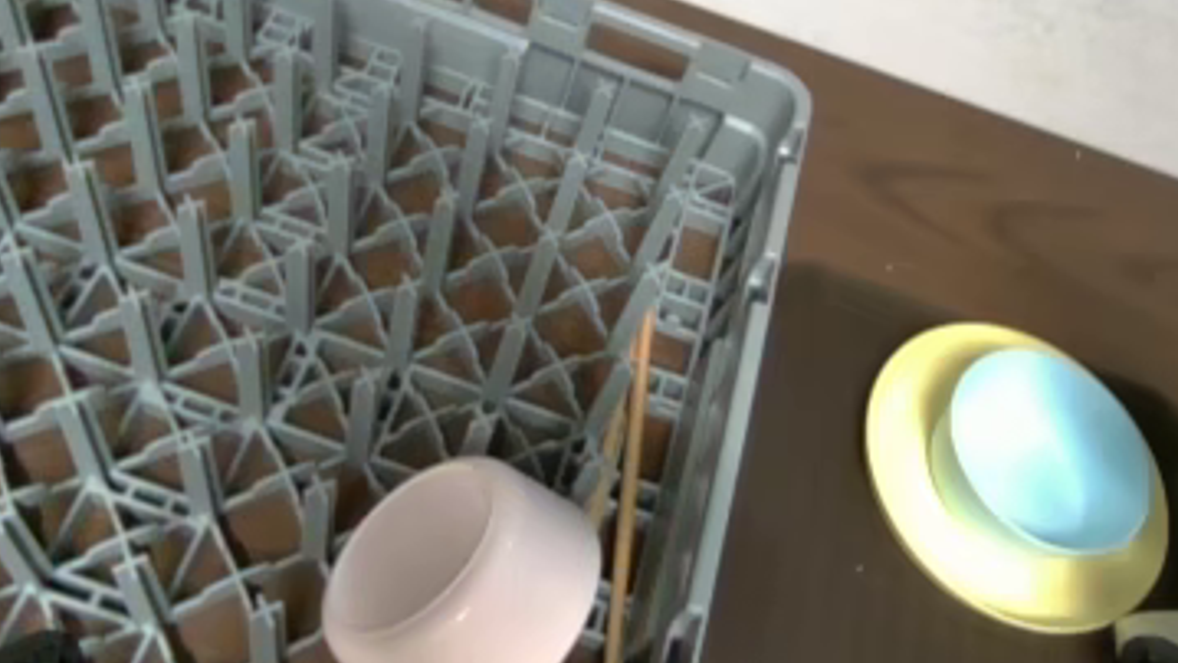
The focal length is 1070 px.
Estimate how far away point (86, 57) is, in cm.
62.3
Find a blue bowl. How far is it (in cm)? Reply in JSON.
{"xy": [1048, 438], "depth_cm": 59.7}
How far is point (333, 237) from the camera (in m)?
0.583
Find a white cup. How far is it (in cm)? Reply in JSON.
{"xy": [464, 582], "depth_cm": 39.5}
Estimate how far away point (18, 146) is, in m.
0.584
